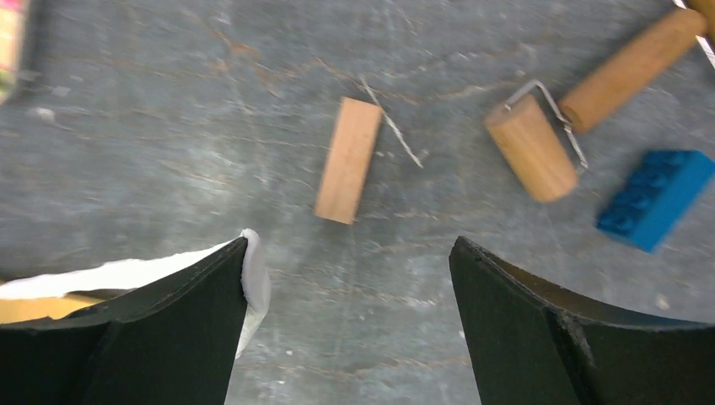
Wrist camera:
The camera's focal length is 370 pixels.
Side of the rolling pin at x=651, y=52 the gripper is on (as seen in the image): left
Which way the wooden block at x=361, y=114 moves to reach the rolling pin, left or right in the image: right.
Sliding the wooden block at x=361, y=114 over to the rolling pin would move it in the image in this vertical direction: up.
